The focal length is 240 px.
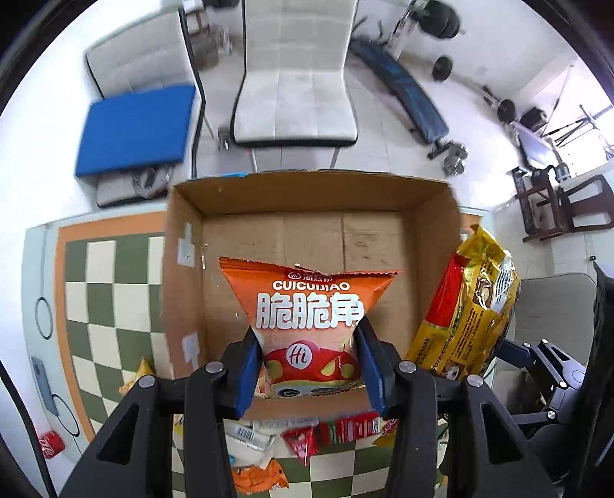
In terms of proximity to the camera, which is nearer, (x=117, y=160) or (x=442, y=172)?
(x=117, y=160)

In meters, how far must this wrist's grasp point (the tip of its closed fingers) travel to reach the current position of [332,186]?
0.17

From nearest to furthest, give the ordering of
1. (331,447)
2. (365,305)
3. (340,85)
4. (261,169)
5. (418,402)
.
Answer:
(418,402)
(365,305)
(331,447)
(340,85)
(261,169)

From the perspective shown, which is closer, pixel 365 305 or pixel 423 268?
pixel 365 305

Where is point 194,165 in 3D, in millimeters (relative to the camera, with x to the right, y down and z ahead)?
(-352, -296, 630)

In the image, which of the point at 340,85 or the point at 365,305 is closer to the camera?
the point at 365,305

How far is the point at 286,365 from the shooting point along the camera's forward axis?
0.292ft

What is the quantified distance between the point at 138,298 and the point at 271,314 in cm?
31.0

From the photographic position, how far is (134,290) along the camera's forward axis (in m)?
0.29

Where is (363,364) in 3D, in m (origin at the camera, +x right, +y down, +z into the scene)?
(0.022, 0.042, 0.087)

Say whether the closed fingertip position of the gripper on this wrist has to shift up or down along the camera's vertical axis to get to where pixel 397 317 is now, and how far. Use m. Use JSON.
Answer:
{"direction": "down", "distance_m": 0.047}

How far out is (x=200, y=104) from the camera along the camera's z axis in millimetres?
650

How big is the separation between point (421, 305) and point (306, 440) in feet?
0.87

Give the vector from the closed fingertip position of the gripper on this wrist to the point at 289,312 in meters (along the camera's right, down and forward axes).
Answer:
(-0.007, -0.014, -0.037)

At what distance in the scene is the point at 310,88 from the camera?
0.69m

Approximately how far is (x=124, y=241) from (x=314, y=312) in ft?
1.18

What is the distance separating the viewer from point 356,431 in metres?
0.29

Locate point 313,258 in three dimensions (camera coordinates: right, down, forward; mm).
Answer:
(7, -3, 314)

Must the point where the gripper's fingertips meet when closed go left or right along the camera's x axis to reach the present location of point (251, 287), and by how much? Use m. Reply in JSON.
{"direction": "left", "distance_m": 0.023}

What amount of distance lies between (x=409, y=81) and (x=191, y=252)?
1.60 m

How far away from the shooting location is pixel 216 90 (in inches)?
43.04

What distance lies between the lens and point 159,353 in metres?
0.28

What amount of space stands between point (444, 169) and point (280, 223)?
136.0 cm

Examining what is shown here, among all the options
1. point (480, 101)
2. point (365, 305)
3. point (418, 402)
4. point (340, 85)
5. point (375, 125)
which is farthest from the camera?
point (480, 101)

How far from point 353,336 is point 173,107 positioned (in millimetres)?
793

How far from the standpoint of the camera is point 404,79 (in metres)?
1.06

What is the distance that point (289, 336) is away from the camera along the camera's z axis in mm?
91
